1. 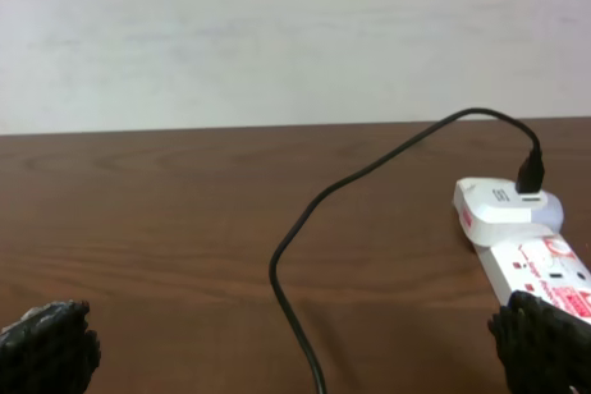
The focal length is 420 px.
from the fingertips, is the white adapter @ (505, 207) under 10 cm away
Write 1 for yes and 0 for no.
0

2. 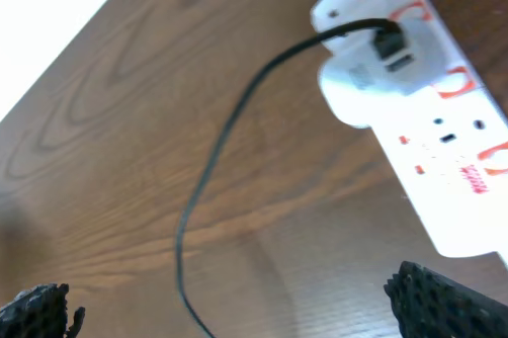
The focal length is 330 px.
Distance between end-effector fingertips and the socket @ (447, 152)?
19.0 cm

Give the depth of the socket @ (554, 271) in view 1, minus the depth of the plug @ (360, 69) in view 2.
9.3 cm

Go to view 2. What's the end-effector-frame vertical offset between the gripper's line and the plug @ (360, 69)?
up by 5.0 cm

